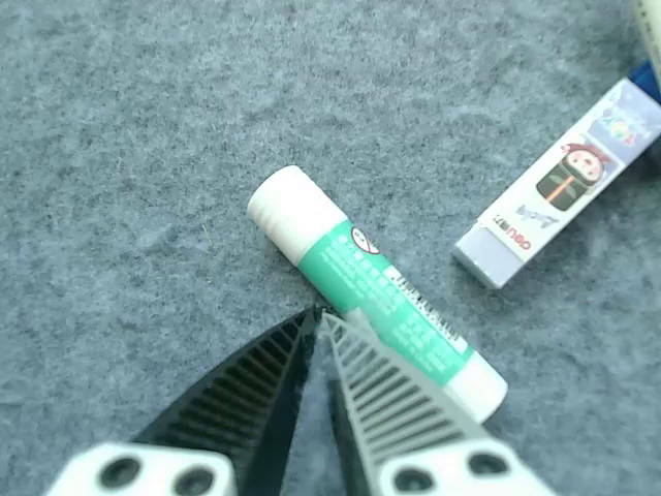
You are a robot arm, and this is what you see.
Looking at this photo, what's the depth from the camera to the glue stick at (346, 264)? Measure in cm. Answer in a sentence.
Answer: The glue stick at (346, 264) is at a depth of 11.9 centimeters.
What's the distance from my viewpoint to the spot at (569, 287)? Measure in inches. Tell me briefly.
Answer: The spot at (569, 287) sits 5.0 inches from the camera.
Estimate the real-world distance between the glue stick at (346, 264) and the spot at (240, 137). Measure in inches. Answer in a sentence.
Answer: The 3D distance between the glue stick at (346, 264) and the spot at (240, 137) comes to 2.2 inches.
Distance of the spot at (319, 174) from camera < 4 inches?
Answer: no
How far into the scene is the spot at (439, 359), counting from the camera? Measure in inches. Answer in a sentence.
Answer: The spot at (439, 359) lies at roughly 4.5 inches from the camera.
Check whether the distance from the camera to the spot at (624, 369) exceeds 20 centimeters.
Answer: no
